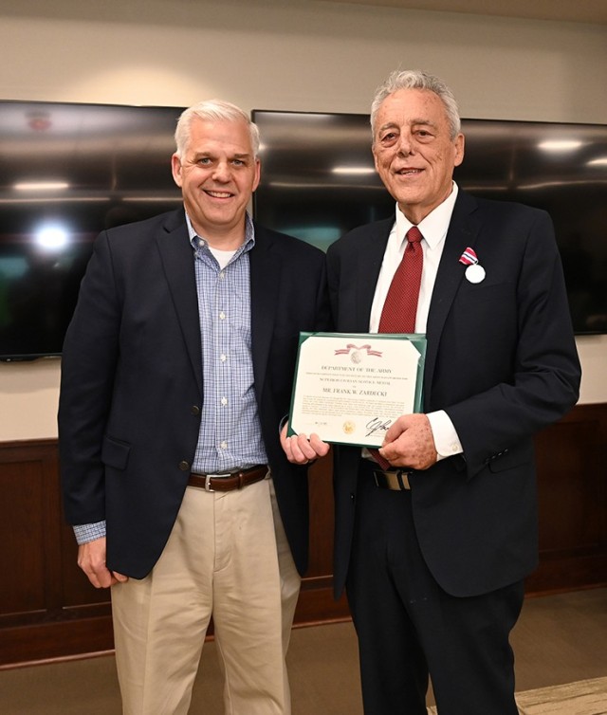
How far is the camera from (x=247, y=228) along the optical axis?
1898mm

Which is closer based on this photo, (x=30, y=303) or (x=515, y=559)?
(x=515, y=559)

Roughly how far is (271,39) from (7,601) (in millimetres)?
2471

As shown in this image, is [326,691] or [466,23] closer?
[326,691]

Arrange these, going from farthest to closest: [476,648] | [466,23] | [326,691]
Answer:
[466,23] → [326,691] → [476,648]

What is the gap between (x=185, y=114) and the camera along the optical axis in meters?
1.79

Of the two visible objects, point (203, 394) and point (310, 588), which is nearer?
point (203, 394)

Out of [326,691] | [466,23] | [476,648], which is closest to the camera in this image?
[476,648]

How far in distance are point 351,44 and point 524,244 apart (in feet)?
5.83

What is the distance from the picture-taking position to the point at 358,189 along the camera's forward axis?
306 centimetres

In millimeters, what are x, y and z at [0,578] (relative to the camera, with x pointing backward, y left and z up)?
(-2879, 1181, -863)

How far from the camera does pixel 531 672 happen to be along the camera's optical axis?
2775 mm

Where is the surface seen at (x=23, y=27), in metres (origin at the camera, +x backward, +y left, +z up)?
(-2.75, 1.04, 1.23)

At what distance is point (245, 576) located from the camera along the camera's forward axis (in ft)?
6.04

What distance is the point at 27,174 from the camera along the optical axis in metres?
2.73

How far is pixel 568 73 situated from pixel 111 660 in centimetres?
319

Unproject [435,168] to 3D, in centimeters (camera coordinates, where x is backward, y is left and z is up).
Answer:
(-174, -31, 44)

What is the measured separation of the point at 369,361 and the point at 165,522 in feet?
2.02

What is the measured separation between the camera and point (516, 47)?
325 centimetres

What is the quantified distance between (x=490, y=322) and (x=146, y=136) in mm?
1726

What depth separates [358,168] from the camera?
3.05m

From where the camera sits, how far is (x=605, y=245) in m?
3.34

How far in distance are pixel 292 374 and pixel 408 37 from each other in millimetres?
1941
